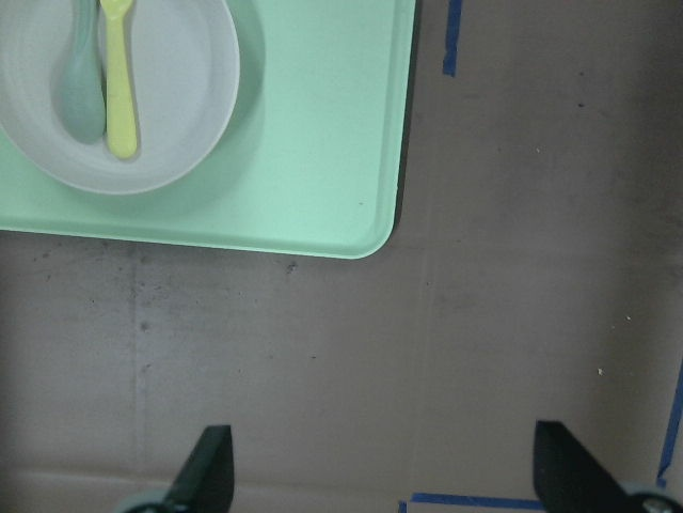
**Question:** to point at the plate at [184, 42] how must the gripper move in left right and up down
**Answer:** Left by 5.4 in / up by 7.8 in

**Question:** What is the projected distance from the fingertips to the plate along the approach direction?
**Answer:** 9.8 in

